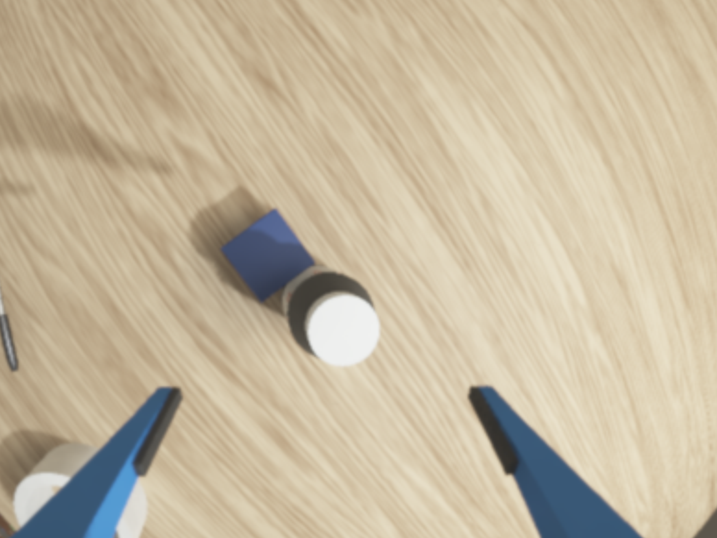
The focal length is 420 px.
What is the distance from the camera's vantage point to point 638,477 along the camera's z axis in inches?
14.74

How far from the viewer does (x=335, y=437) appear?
288 mm

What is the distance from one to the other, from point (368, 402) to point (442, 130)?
201 mm

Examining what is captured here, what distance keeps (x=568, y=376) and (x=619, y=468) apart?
16.3 centimetres

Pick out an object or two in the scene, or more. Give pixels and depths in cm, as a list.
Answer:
- block [268,256]: 23.1 cm
- bottle [333,318]: 17.4 cm
- plug [4,326]: 22.1 cm

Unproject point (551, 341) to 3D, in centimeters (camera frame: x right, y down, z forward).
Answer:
(16.1, 5.9, 32.3)

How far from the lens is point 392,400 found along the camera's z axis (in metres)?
0.295

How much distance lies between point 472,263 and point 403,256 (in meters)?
0.054

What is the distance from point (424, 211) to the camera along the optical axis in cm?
29.0

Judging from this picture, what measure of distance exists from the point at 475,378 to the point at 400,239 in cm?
12.3

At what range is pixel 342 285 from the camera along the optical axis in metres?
0.195

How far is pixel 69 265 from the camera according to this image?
0.782ft

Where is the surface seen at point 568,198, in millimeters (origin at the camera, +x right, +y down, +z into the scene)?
(175, -57, 318)

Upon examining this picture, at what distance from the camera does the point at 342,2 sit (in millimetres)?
267

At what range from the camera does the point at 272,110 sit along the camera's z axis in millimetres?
262
